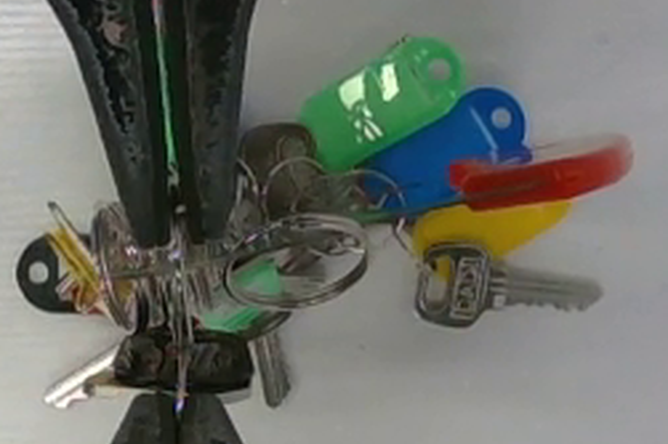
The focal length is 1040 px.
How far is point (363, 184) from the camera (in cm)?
26.8
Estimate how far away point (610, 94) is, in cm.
28.9
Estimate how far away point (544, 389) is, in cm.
29.3
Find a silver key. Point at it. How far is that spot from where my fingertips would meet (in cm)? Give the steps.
Where the fingertips would meet: pixel (181, 413), depth ≈ 14.9 cm
Silver key: pixel (480, 280), depth ≈ 28.5 cm
Ahead = object depth - fingertip depth = 28.5 - 14.9 = 13.6 cm
Right of the fingertips ≈ 8.0 cm
Down from the fingertips ≈ -2.1 cm
Distance = √(ahead² + right² + down²) = √(13.6² + 8.0² + (-2.1)²) = 15.9 cm
